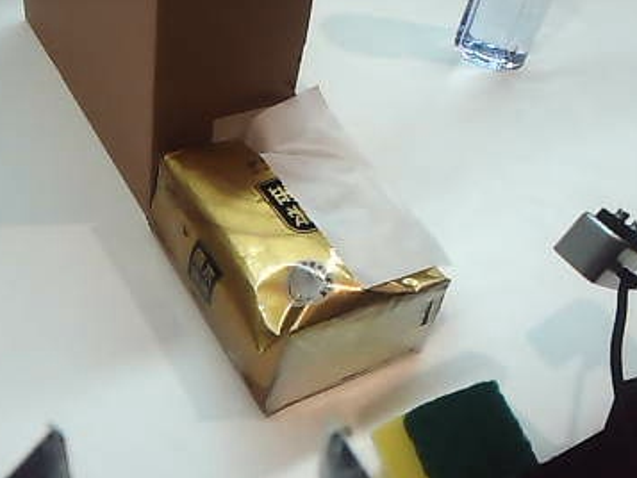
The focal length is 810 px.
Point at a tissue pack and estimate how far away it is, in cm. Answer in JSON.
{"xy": [297, 323], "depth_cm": 36.0}
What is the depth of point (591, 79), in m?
0.682
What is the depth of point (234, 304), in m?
0.384
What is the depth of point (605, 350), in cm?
45.1
